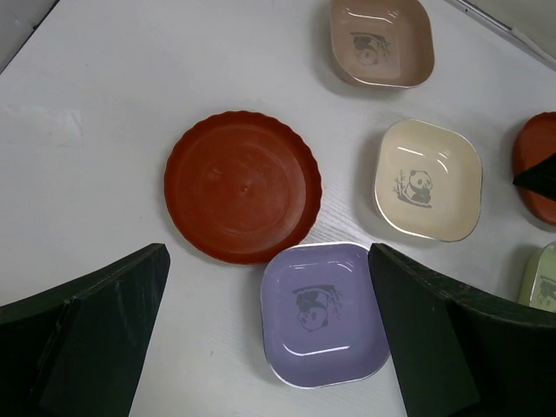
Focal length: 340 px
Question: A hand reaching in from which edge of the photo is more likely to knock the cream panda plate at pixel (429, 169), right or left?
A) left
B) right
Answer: B

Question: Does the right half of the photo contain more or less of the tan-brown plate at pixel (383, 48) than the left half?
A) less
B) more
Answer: B

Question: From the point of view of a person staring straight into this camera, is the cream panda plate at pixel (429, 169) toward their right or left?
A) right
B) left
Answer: B

